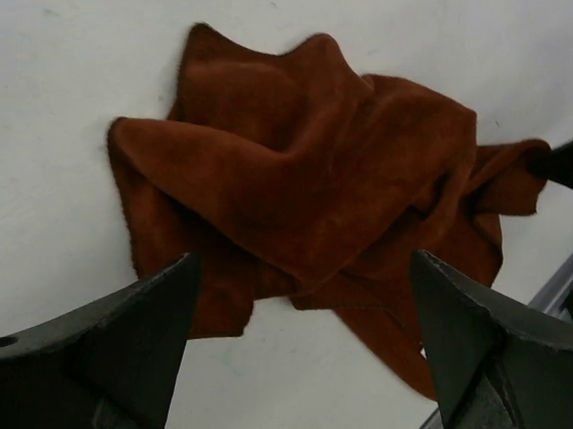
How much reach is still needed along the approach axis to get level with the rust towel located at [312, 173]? about 86mm
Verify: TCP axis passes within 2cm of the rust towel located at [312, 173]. no
